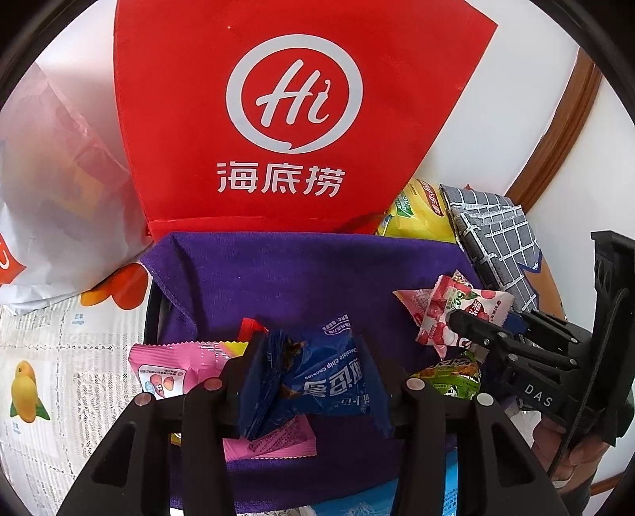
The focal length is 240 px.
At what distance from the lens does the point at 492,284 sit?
23.9cm

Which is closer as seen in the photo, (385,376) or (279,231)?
(385,376)

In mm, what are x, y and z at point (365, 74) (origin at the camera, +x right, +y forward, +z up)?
(31, 108, 121)

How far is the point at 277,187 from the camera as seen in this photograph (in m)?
0.174

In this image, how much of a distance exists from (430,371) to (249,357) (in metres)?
0.157

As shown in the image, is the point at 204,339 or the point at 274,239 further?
the point at 274,239

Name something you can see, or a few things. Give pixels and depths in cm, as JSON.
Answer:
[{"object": "purple cloth", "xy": [302, 274], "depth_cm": 22.5}, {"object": "flat pink packet", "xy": [175, 365], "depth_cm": 10.5}, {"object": "crumpled blue foil cookie packet", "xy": [318, 381], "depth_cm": 10.6}, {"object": "red non-woven bag", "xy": [294, 111], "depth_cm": 12.5}]

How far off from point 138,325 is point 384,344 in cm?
21.8

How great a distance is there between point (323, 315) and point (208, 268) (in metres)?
0.109

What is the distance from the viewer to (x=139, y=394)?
0.064m

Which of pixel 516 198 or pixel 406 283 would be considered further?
pixel 516 198

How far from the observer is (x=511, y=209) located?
1.063 ft

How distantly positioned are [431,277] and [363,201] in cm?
12.7

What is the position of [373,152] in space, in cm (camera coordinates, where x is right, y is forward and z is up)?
(4.5, 16.1, 9.1)

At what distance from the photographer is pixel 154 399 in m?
0.065

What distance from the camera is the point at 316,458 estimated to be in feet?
0.461

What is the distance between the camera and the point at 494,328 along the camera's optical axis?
0.440 feet

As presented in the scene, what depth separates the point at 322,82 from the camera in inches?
4.36
